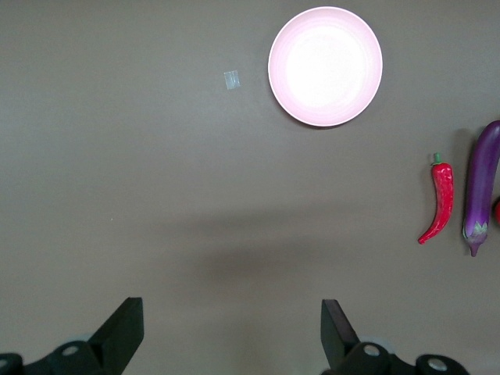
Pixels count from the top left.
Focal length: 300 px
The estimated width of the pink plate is 19.5 cm.
